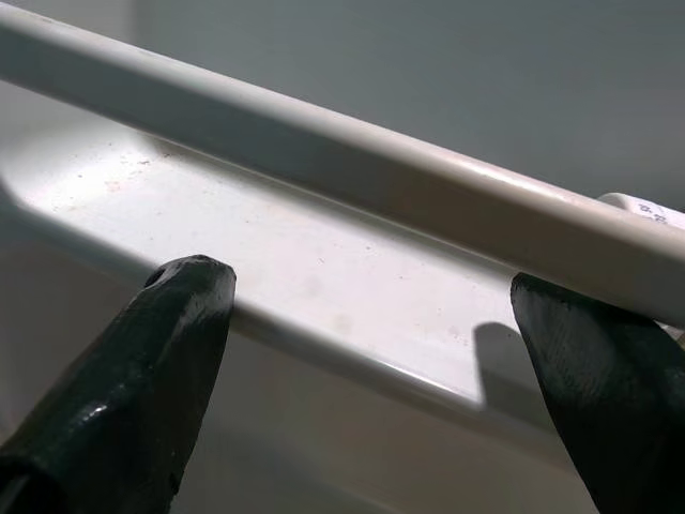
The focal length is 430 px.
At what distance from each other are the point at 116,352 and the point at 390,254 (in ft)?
0.32

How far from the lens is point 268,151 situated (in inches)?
2.71

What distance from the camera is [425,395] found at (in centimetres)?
9.7

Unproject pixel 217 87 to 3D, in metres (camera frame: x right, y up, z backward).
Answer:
(-0.019, 0.025, -0.066)

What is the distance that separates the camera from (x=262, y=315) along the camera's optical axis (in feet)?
0.34

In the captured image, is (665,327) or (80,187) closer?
(665,327)

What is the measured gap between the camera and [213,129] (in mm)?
70

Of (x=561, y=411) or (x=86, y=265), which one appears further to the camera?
(x=86, y=265)

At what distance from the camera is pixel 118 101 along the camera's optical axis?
7.3 centimetres

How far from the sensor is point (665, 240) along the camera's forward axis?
61 millimetres

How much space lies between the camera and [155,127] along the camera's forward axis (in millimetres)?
73

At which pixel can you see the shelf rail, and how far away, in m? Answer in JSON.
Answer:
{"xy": [320, 149], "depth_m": 0.065}

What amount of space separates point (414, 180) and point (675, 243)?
0.124ft

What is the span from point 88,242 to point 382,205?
3.71 inches

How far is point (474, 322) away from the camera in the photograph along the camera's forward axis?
0.383 feet

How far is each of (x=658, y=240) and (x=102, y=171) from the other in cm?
15.7

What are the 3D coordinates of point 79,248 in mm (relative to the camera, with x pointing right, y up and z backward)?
(-73, 0, -120)

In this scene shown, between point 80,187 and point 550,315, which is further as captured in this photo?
point 80,187
